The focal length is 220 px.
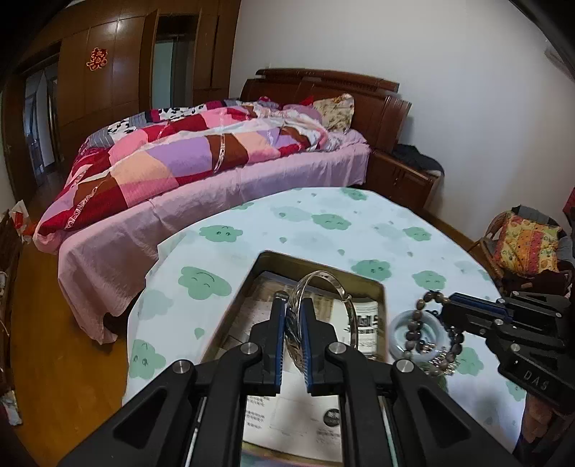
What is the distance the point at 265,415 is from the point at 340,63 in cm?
243.7

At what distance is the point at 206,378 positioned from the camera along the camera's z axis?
0.215 ft

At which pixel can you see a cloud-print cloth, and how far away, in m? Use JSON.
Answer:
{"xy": [323, 222], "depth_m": 0.380}

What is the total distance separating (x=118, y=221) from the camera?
547mm

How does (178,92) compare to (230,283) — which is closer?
(230,283)

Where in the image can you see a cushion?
(525, 244)

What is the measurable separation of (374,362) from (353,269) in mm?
243

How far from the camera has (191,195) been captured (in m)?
0.722

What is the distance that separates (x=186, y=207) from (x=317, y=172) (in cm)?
73.3

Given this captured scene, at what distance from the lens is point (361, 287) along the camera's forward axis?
9.95 inches

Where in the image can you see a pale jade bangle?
(399, 341)

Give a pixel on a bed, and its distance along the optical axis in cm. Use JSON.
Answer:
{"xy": [215, 154], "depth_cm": 80.1}

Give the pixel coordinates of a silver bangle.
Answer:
[323,284]

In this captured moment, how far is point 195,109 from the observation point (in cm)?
163.4

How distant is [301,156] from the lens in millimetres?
1125

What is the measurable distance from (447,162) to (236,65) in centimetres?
313.1

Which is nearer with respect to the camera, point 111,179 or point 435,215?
point 111,179

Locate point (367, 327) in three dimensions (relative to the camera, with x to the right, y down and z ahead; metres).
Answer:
(0.088, 0.090, 0.229)

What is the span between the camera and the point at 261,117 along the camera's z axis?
1.326 meters

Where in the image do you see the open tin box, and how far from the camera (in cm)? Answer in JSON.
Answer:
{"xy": [373, 287], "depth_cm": 24.3}

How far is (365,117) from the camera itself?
58.04 inches

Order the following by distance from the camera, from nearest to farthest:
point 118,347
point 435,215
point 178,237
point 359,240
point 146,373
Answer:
point 146,373 → point 178,237 → point 359,240 → point 118,347 → point 435,215

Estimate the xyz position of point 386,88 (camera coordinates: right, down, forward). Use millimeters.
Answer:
(780, -1289, 1314)
